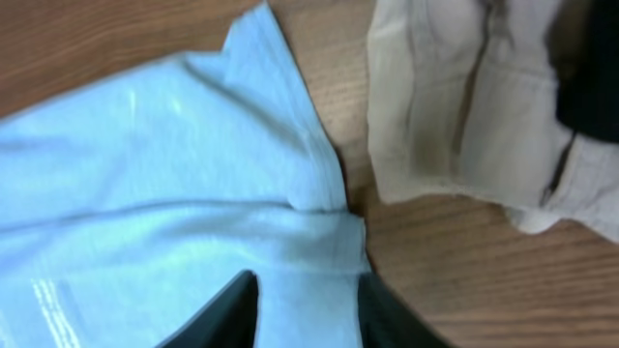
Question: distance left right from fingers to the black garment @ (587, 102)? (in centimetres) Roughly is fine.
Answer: Right 7 cm

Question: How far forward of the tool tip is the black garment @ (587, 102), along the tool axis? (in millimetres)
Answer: Around 8 mm

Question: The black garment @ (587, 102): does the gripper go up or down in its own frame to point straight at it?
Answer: Up

